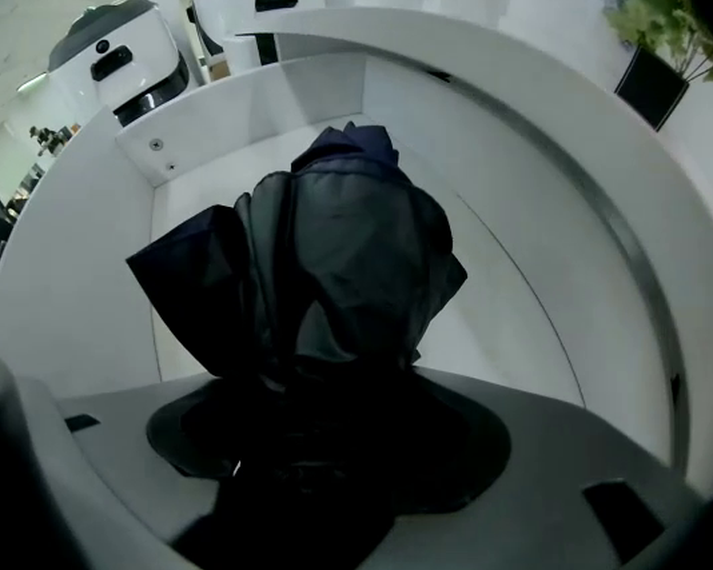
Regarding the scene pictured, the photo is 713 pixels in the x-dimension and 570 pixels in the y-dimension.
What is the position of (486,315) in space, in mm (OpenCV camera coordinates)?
(196, 48, 285)

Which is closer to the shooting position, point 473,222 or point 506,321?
point 506,321

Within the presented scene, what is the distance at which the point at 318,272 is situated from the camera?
0.229ft

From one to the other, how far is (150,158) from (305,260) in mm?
583

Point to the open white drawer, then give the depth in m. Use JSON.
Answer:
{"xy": [509, 311], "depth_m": 0.287}

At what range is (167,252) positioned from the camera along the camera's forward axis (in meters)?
0.054

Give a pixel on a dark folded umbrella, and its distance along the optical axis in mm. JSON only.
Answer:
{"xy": [347, 256], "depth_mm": 72}

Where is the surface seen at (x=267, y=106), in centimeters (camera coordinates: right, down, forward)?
(-19.4, -41.3, 33.3)

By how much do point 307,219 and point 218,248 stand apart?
0.115ft

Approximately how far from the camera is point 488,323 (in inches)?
11.06

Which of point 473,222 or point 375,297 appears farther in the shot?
point 473,222

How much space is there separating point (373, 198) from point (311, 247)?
0.101 ft

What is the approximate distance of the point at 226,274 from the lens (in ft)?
0.207

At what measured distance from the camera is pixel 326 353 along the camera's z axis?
68 millimetres

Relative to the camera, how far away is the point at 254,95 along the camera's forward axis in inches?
11.80

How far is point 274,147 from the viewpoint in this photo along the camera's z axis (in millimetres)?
368

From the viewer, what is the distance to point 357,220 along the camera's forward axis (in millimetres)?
73

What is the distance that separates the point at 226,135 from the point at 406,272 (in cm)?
54.0
